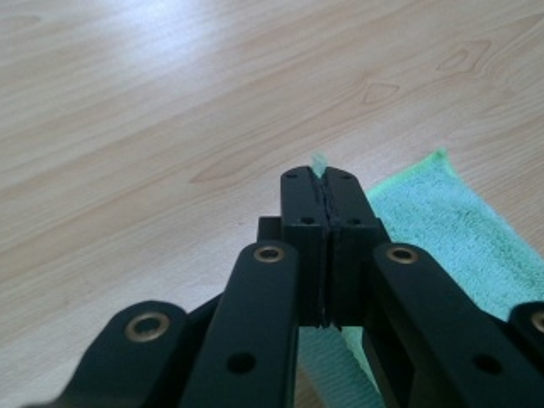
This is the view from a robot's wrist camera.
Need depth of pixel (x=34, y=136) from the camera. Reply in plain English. Somewhere near 221 mm.
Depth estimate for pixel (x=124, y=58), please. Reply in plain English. 252 mm from the camera.
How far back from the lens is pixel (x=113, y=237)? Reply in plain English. Roughly 196 mm.
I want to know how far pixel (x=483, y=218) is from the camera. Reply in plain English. Pixel (x=483, y=218) sits about 207 mm away.
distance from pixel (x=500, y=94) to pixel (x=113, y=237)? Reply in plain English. Around 272 mm, point to point.
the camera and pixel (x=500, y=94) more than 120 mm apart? Yes.
